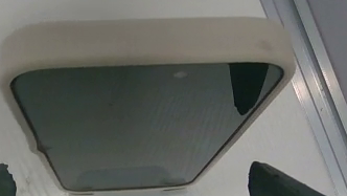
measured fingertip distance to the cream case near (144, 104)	43 mm.
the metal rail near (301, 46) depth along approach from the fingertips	152 mm.
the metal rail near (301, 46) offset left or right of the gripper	123 mm to the right.
